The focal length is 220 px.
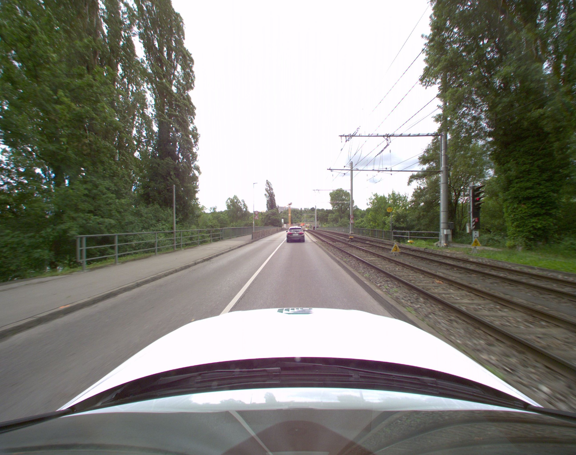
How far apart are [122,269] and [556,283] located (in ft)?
44.7

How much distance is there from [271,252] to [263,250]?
1.58 m

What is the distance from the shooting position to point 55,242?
1045 cm

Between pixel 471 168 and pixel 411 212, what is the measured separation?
7.17m

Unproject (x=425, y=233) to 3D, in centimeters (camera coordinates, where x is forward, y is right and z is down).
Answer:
(2207, 1370, 69)

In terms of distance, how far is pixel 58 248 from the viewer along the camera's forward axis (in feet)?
34.7

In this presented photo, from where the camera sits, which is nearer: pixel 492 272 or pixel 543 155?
pixel 492 272

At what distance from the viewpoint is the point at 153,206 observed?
1770 centimetres

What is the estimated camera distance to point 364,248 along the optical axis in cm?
1523

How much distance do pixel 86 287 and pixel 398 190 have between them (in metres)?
28.0

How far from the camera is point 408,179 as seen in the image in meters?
21.8

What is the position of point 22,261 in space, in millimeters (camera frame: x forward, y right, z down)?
(9310, -11628, 1505)

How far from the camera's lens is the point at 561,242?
32.9 ft

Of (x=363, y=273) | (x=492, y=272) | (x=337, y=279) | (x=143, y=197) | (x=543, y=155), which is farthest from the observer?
(x=143, y=197)

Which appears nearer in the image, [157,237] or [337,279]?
[337,279]

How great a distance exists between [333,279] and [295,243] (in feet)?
40.8

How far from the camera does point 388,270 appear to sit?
312 inches

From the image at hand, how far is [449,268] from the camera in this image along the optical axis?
26.8 ft

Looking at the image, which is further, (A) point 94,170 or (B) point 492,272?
(A) point 94,170

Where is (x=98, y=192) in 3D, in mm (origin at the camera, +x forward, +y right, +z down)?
(10340, -9269, -1575)

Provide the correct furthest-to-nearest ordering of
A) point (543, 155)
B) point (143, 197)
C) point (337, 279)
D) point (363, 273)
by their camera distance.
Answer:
point (143, 197), point (543, 155), point (363, 273), point (337, 279)

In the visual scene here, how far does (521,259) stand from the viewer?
8.67m

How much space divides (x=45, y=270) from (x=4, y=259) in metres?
1.56
